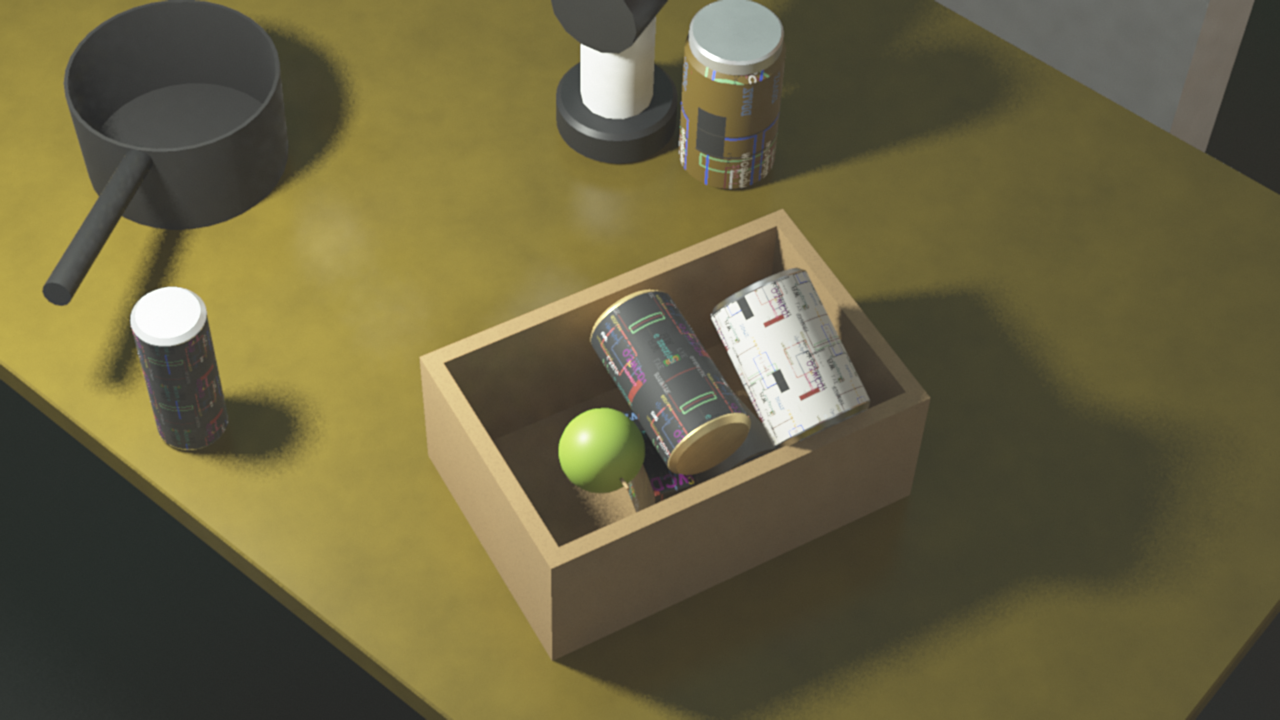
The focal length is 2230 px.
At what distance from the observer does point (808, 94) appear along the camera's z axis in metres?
1.914

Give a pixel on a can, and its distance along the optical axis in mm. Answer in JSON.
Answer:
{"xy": [180, 367], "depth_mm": 1588}

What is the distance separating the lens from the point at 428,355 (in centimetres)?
157.9

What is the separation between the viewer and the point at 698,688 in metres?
1.557

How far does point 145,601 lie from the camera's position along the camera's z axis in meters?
2.677

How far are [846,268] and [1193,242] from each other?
287 mm

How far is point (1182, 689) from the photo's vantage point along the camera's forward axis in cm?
156.6

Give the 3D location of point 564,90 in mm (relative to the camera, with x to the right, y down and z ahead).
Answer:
(-63, -224, 1861)

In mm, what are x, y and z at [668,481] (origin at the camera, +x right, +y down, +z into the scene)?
(20, 85, 1567)

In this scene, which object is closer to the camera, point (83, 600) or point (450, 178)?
point (450, 178)

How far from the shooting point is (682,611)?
1.595 m

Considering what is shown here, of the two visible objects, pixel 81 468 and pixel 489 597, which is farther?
pixel 81 468

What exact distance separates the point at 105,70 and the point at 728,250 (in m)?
0.561

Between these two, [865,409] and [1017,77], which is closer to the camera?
[865,409]

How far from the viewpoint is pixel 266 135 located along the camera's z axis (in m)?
1.782

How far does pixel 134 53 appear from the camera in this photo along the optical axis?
1.853 m

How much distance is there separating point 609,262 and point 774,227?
18.2 centimetres

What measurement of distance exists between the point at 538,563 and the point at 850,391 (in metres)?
0.243
